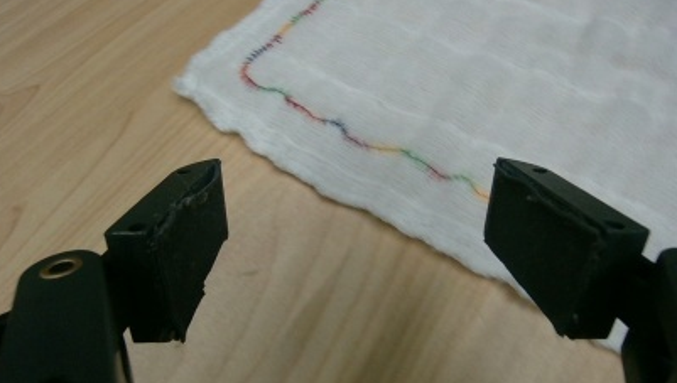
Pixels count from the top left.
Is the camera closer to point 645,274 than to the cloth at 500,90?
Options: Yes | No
Yes
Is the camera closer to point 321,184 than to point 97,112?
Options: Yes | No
Yes
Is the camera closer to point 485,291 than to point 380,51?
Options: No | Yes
Yes
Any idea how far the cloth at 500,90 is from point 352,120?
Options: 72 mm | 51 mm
72 mm
